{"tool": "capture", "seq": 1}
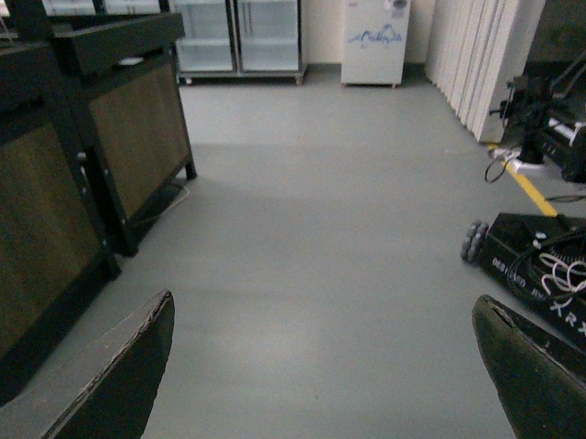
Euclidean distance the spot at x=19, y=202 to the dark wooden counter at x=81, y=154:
262 millimeters
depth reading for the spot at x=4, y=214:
829 millimeters
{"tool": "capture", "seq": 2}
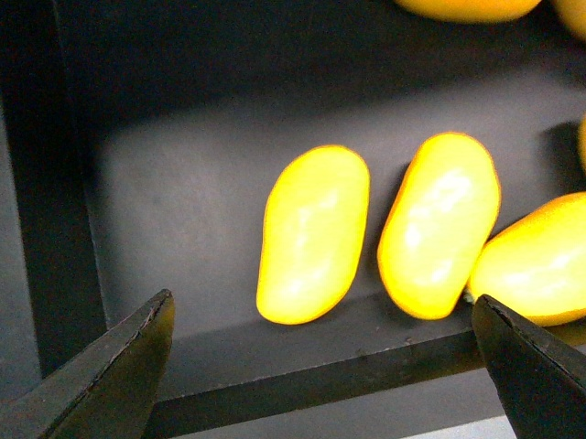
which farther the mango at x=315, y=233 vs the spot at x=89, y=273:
The spot at x=89, y=273
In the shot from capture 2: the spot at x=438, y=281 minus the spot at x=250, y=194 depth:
-49 millimeters
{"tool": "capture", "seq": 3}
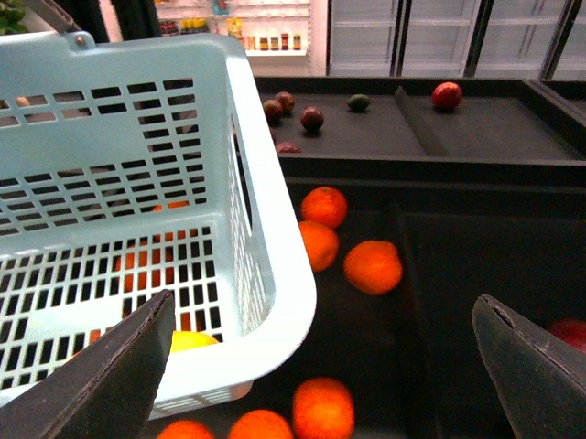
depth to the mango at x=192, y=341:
292 millimeters
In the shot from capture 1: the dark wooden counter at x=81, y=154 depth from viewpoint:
1074 millimeters
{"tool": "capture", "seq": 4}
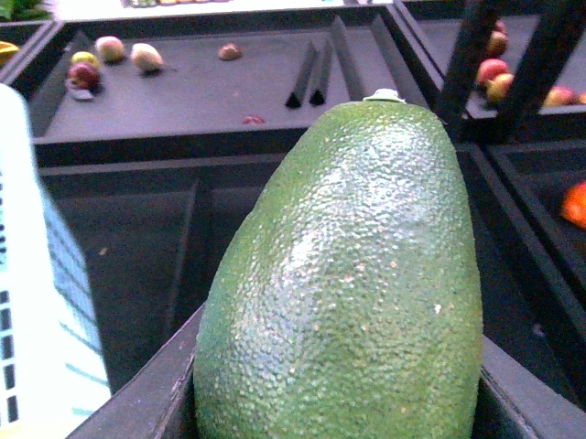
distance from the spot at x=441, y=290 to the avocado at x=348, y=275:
16 millimeters
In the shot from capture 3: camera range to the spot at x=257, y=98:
250 millimeters
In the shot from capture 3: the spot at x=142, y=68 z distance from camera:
292 millimeters
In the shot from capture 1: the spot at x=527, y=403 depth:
79 millimeters
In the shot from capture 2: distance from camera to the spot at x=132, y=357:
77 millimeters
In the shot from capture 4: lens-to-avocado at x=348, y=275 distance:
60 millimeters
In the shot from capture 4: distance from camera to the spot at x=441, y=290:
62 millimeters
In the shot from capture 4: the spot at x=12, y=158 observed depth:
217 millimeters
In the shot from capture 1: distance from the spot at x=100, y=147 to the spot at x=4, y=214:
351 millimeters
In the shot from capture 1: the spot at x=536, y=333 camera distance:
81 millimeters
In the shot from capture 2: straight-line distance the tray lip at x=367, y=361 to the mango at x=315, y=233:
77 millimeters
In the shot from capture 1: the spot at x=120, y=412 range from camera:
74 millimeters
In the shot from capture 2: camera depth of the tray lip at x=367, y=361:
197 millimeters
